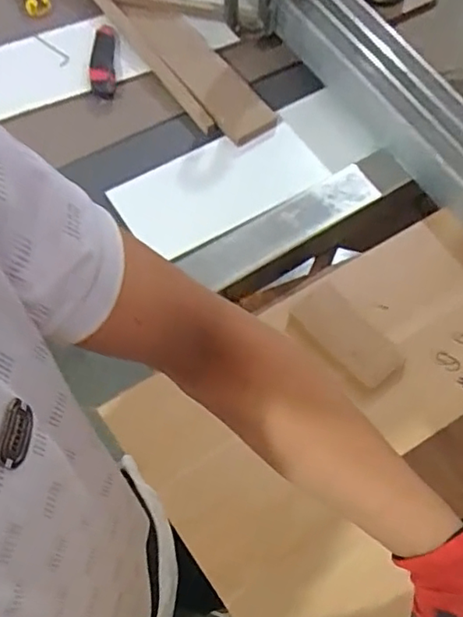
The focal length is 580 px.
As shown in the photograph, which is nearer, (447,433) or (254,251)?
(447,433)

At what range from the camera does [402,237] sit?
0.813 metres

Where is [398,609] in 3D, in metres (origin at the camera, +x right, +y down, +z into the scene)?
(0.171, 0.306, 0.527)

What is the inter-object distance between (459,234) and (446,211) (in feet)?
0.118

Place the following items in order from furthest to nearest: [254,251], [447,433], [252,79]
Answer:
[252,79], [254,251], [447,433]

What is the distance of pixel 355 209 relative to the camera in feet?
2.792

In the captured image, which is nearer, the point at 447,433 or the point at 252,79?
the point at 447,433

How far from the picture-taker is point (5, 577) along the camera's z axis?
0.253 metres

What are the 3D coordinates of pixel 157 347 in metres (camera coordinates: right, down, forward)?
(-0.050, 0.031, 0.403)

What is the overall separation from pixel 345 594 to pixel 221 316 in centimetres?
34.7

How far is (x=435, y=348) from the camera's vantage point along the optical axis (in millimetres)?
720

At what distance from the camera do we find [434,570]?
1.153 ft

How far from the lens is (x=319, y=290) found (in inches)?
29.79

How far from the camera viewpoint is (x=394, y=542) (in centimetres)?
36.6

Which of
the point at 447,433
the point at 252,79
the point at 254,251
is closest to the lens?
the point at 447,433

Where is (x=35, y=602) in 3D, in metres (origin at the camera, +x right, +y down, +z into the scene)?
(-0.102, 0.152, 0.274)

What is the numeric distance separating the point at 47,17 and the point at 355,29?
0.522m

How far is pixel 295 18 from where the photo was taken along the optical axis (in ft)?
3.246

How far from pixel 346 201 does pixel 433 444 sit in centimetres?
36.9

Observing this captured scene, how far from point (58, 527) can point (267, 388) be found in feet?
0.528

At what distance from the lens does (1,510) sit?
249 mm

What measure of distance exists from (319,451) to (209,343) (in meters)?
0.103
